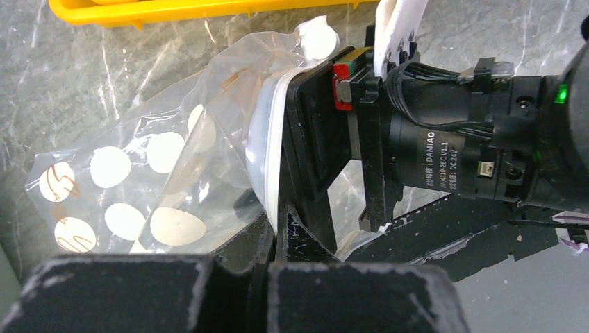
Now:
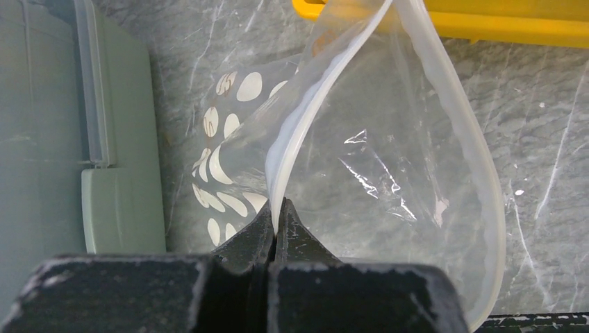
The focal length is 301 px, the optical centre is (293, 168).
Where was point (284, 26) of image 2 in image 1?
[73, 34]
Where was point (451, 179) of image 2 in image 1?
hidden
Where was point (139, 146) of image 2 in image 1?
out of view
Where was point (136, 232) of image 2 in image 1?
out of view
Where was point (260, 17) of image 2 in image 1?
[44, 29]
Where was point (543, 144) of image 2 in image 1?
hidden
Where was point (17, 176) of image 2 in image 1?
out of view
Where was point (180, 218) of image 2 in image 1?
[31, 255]
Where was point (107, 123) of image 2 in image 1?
out of view
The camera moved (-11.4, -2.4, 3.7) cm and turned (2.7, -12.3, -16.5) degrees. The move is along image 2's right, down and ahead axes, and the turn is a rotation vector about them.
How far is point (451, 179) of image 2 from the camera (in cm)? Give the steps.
In image 1: hidden, so can't triangulate
Depth by eye: about 33.3 cm
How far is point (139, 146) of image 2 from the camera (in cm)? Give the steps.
In image 1: out of view, so can't triangulate
Depth by eye: about 33.8 cm
